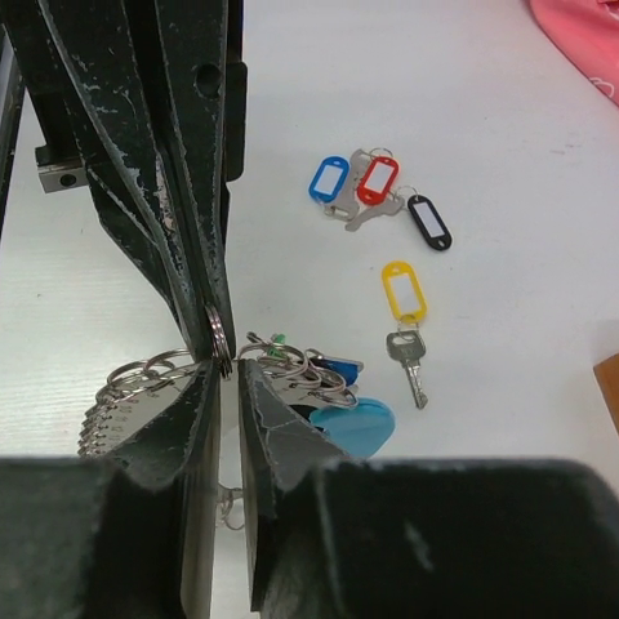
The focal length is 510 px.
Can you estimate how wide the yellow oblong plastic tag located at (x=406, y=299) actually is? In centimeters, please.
About 2.3 centimetres.
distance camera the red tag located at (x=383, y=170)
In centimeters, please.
About 39.4 centimetres.
